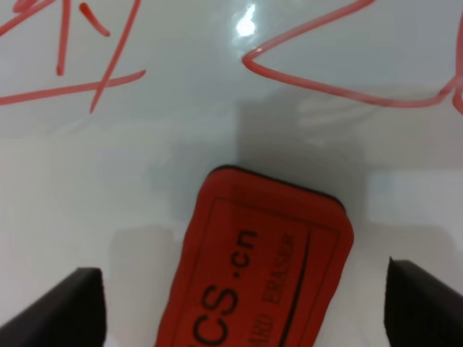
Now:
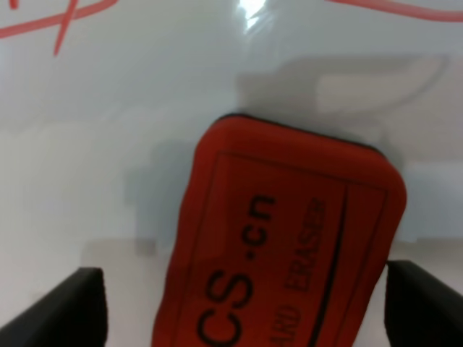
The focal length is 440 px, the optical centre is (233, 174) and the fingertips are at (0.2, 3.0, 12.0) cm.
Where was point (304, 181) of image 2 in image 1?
[277, 220]
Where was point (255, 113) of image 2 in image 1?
[244, 163]
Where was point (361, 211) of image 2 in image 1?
[319, 244]
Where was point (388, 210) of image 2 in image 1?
[339, 245]
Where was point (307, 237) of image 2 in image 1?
[279, 263]
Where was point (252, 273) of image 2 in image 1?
[237, 288]
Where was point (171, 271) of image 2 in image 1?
[175, 284]
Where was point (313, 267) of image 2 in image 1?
[284, 286]
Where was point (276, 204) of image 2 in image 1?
[258, 237]
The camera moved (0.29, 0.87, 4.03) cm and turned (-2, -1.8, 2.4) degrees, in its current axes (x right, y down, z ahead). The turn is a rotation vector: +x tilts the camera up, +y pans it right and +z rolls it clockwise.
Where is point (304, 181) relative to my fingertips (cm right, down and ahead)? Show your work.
Same point in image 1: (277, 220)
Lens distortion: small
Without the rotation = (277, 220) rotated by (2, 1.8, -2.4) degrees = (292, 202)
Shift in y = 202 − 181 = 21 px
Pixels from centre = 202 − 174 = 28 px
Depth = (focal length × move down − pixels from centre × move ahead) ÷ shift = (440 × 0.87 − 28 × 4.03) ÷ 21 = (382.8 − 112.84) ÷ 21 = 269.96 ÷ 21 = 12.9 cm
Right of the camera = (x − centre x) × depth ÷ focal length = (304 − 233) × 12.9 ÷ 440 = 2.1 cm
Down from the camera = (y − centre y) × depth ÷ focal length = (181 − 174) × 12.9 ÷ 440 = 0.2 cm
Offset = (right, down, depth) − fingertips = (2.1, 0.2, 12.9) − (0.2, 3.0, 12.0) = (1.9, -2.8, 0.9) cm
Between the fingers? no
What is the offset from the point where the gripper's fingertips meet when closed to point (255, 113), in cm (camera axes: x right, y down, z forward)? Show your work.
Same point in image 1: (244, 163)
Lens distortion: small
Without the rotation = (244, 163) rotated by (2, 1.8, -2.4) degrees = (257, 147)
Shift in y = 147 − 113 = 34 px
Pixels from centre = 147 − 174 = -27 px
Depth = (focal length × move down − pixels from centre × move ahead) ÷ shift = (440 × 0.87 − (-27) × 4.03) ÷ 34 = (382.8 − (-108.81)) ÷ 34 = 491.61 ÷ 34 = 14.5 cm
Right of the camera = (x − centre x) × depth ÷ focal length = (255 − 233) × 14.5 ÷ 440 = 0.7 cm
Down from the camera = (y − centre y) × depth ÷ focal length = (113 − 174) × 14.5 ÷ 440 = -2.0 cm
Offset = (right, down, depth) − fingertips = (0.7, -2.0, 14.5) − (0.2, 3.0, 12.0) = (0.5, -5.0, 2.5) cm
Between the fingers? no
